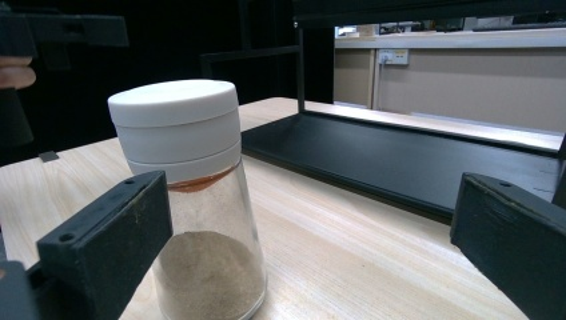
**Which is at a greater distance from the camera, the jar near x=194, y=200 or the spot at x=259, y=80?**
The spot at x=259, y=80.

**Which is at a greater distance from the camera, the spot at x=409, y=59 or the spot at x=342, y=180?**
The spot at x=409, y=59.

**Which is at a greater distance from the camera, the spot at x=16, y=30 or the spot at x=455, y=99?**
The spot at x=455, y=99.

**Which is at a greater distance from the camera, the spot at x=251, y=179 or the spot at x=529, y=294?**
The spot at x=251, y=179.

